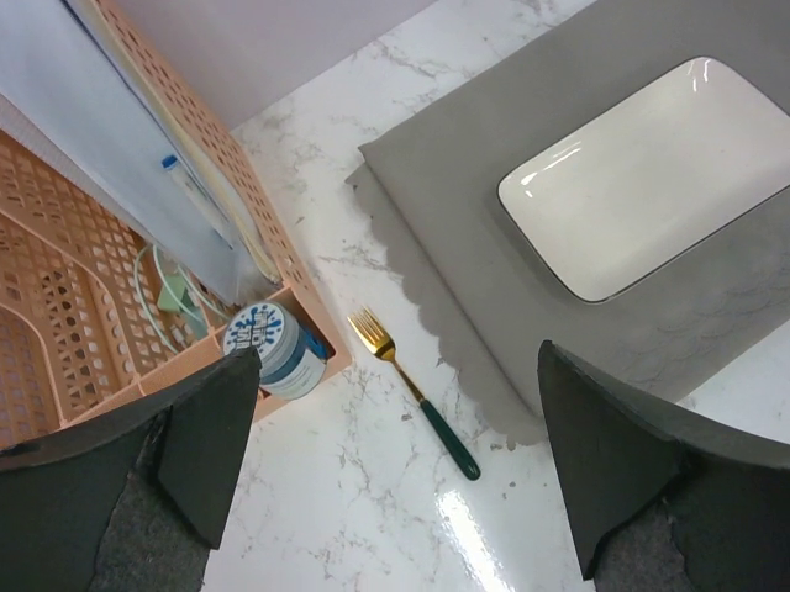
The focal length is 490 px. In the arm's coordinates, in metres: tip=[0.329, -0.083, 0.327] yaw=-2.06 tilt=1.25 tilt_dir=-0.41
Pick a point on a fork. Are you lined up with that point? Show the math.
Fork: pixel (374, 336)
Going straight down, the gripper lands at: (488, 437)
Gap right in the image: about -0.104 m
Gap up in the image: about 0.100 m
Image right, in the arm's axes = (cos(yaw), sin(yaw)) = (cos(-2.06), sin(-2.06)) = (-0.470, -0.883)
Image up, in the arm's axes = (-sin(yaw), cos(yaw)) = (0.883, -0.470)
Move = gap right * image right + gap up * image up = -0.104 * (-0.470, -0.883) + 0.100 * (0.883, -0.470) = (0.137, 0.045) m
Target = tip + move = (0.329, -0.083) + (0.137, 0.045) = (0.466, -0.038) m
Distance to move = sqrt(0.137^2 + 0.045^2) = 0.144 m
Lined up (within 0.02 m)? 0.144 >= 0.02, so no
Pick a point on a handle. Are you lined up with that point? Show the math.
Handle: pixel (453, 444)
Going straight down, the gripper lands at: (488, 437)
Gap right in the image: about -0.030 m
Gap up in the image: about -0.006 m
Image right, in the arm's axes = (cos(yaw), sin(yaw)) = (cos(-2.06), sin(-2.06)) = (-0.470, -0.883)
Image up, in the arm's axes = (-sin(yaw), cos(yaw)) = (0.883, -0.470)
Move = gap right * image right + gap up * image up = -0.030 * (-0.470, -0.883) + (-0.006) * (0.883, -0.470) = (0.009, 0.029) m
Target = tip + move = (0.329, -0.083) + (0.009, 0.029) = (0.338, -0.054) m
Distance to move = sqrt(0.009^2 + 0.029^2) = 0.030 m
Lined up (within 0.02 m)? 0.030 >= 0.02, so no
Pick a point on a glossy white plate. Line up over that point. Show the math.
Glossy white plate: pixel (693, 151)
Going straight down, the gripper lands at: (488, 437)
Gap right in the image: about 0.211 m
Gap up in the image: about 0.252 m
Image right, in the arm's axes = (cos(yaw), sin(yaw)) = (cos(-2.06), sin(-2.06)) = (-0.470, -0.883)
Image up, in the arm's axes = (-sin(yaw), cos(yaw)) = (0.883, -0.470)
Move = gap right * image right + gap up * image up = 0.211 * (-0.470, -0.883) + 0.252 * (0.883, -0.470) = (0.123, -0.305) m
Target = tip + move = (0.329, -0.083) + (0.123, -0.305) = (0.452, -0.388) m
Distance to move = sqrt(0.123^2 + (-0.305)^2) = 0.329 m
Lined up before the move (within 0.02 m)? 0.329 >= 0.02, so no
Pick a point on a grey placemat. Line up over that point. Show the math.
Grey placemat: pixel (668, 333)
Going straight down, the gripper lands at: (488, 437)
Gap right in the image: about 0.162 m
Gap up in the image: about 0.082 m
Image right, in the arm's axes = (cos(yaw), sin(yaw)) = (cos(-2.06), sin(-2.06)) = (-0.470, -0.883)
Image up, in the arm's axes = (-sin(yaw), cos(yaw)) = (0.883, -0.470)
Move = gap right * image right + gap up * image up = 0.162 * (-0.470, -0.883) + 0.082 * (0.883, -0.470) = (-0.004, -0.182) m
Target = tip + move = (0.329, -0.083) + (-0.004, -0.182) = (0.325, -0.265) m
Distance to move = sqrt((-0.004)^2 + (-0.182)^2) = 0.182 m
Lined up before the move (within 0.02 m)? 0.182 >= 0.02, so no
